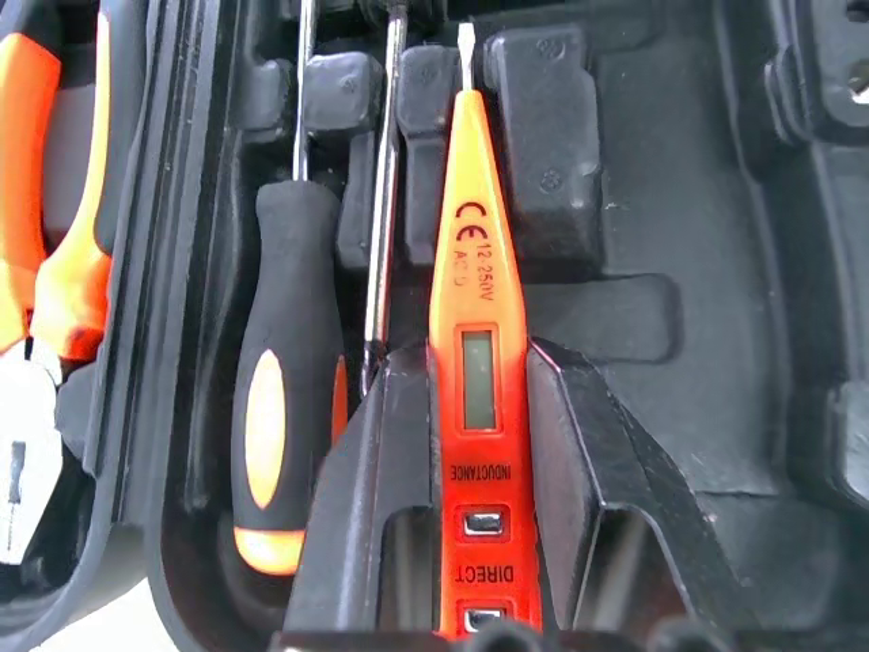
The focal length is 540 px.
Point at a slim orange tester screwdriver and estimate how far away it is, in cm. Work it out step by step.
Location: (478, 333)
Opposite edges: (430, 332), (526, 328)
Size in pixels = √((526 - 430)² + (332 - 328)²) = 96 px
Real size ≈ 1.6 cm
Depth = focal length × real size / size in pixels = 540 × 1.6 / 96 = 9.0 cm
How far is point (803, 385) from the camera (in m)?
0.097
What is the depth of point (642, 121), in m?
0.119
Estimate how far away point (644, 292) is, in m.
0.113
